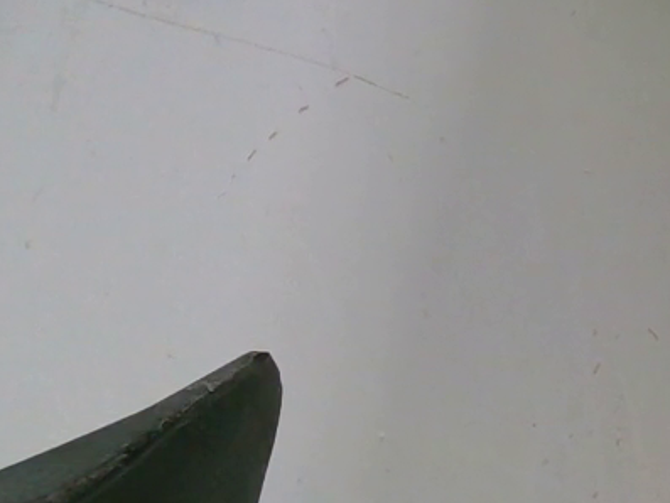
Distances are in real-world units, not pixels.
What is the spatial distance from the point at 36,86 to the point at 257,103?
70mm

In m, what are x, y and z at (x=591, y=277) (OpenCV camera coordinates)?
(0.120, 0.012, 0.326)

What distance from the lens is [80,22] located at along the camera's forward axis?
0.27m

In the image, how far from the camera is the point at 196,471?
0.375ft

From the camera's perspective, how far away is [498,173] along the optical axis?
31.1 cm

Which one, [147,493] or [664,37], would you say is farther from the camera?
[664,37]

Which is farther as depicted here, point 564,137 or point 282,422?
point 564,137

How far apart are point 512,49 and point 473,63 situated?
2.1 cm

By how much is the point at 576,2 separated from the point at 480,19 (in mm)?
51

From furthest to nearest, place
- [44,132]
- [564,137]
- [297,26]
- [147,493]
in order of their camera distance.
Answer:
[564,137] > [297,26] > [44,132] > [147,493]

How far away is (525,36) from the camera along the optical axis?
0.31 meters

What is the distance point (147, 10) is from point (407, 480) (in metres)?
0.20

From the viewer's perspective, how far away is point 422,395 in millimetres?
304

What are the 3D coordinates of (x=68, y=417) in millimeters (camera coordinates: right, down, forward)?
(-88, 57, 268)

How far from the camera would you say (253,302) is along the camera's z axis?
0.932 ft

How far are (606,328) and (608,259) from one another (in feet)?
0.11

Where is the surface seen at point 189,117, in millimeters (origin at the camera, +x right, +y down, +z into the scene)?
(-49, -47, 276)

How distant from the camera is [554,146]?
0.32 metres

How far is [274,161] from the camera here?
0.935 ft

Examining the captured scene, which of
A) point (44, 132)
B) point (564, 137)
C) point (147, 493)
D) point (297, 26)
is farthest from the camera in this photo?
point (564, 137)

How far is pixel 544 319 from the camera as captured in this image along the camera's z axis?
0.32m

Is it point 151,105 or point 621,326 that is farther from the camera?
point 621,326

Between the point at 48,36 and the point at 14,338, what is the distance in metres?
0.10
